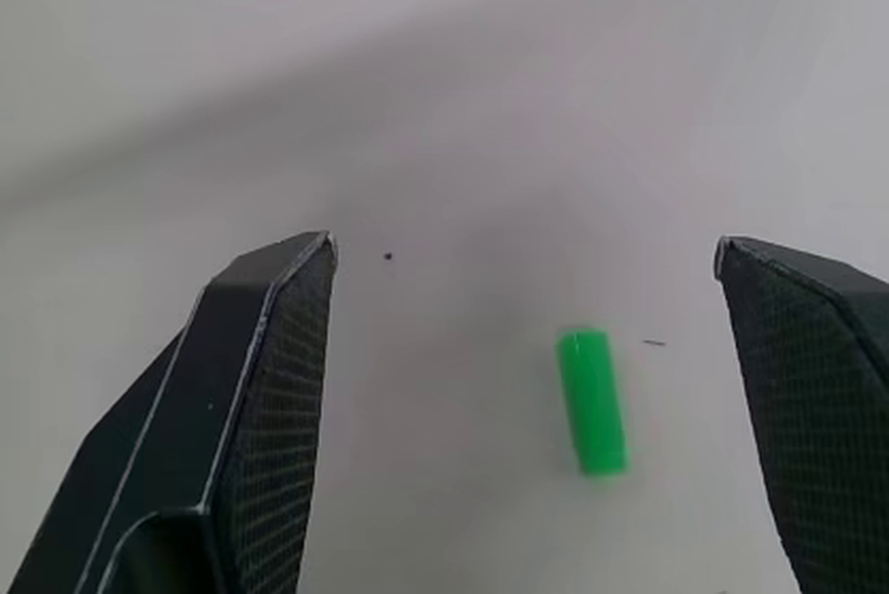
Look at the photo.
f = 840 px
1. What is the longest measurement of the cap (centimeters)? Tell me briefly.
That's around 3.2 centimetres.
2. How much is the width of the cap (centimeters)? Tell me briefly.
1.2 centimetres, roughly.
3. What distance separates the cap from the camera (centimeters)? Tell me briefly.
17.4 centimetres, roughly.
